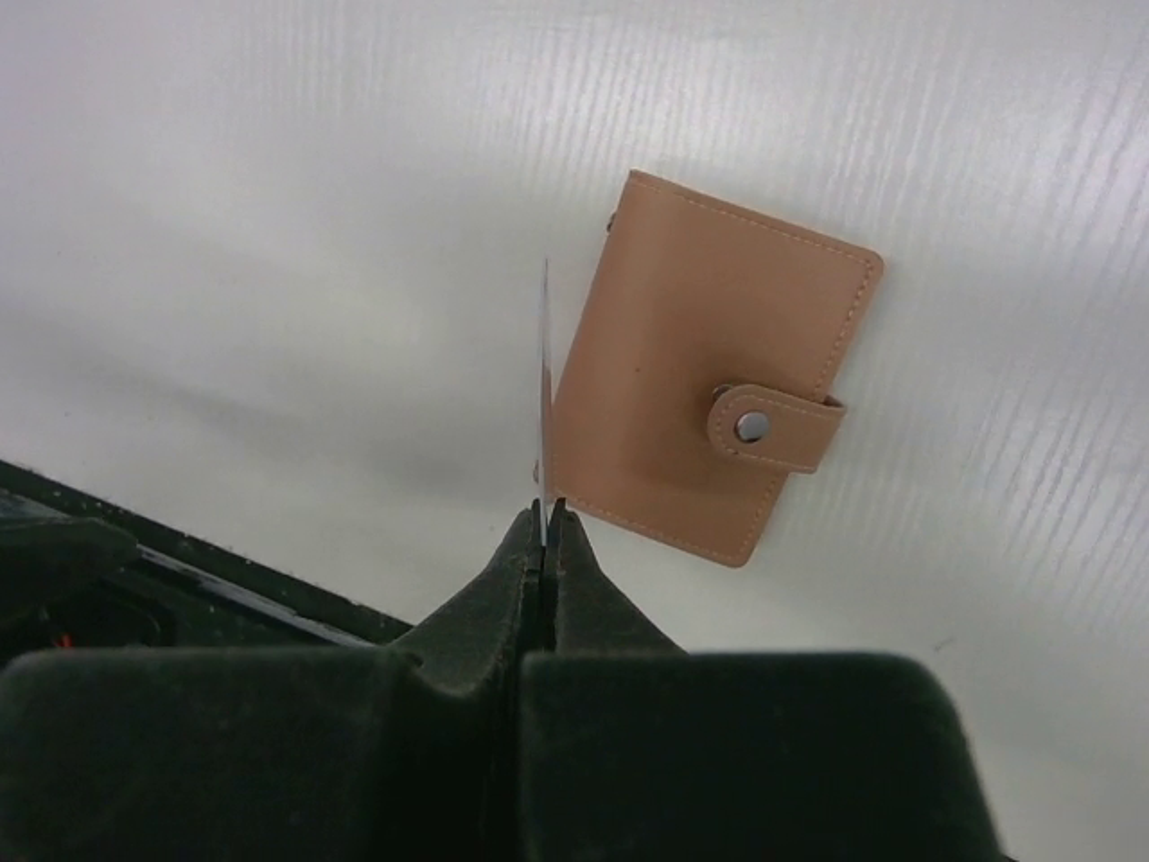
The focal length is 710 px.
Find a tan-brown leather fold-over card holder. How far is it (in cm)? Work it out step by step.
Position in the image: (724, 309)
Opposite edges: (652, 537), (762, 216)
Span in the image = √((762 - 652)² + (537 - 216)²) = 339 px
Actual span ≈ 10.3 cm
Distance from the camera = focal length × actual span / span in the image = 710 × 10.3 / 339 = 21.6 cm
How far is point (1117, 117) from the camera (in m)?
0.173
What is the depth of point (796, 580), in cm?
23.3
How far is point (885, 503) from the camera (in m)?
0.217
